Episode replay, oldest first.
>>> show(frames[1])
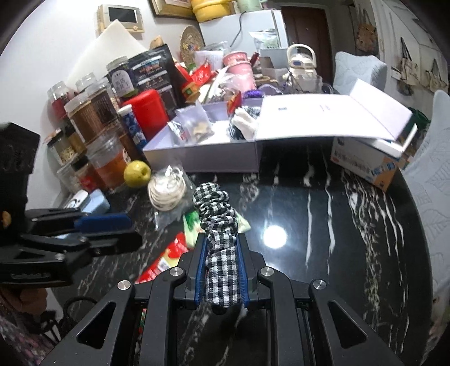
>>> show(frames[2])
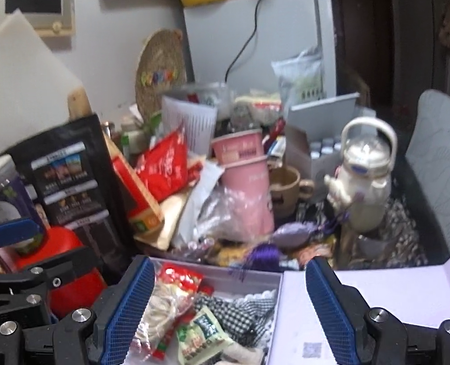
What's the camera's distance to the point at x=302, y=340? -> 24.5 centimetres
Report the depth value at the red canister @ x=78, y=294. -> 29.8 centimetres
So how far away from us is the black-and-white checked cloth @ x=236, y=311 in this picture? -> 27.0 centimetres
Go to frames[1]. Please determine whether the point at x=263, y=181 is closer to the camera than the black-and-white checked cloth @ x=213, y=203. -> no
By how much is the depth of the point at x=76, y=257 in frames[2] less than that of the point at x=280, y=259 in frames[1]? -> 2.9 centimetres
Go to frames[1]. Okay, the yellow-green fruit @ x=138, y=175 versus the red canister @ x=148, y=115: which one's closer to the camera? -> the yellow-green fruit
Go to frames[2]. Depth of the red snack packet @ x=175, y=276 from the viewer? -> 36.3 centimetres
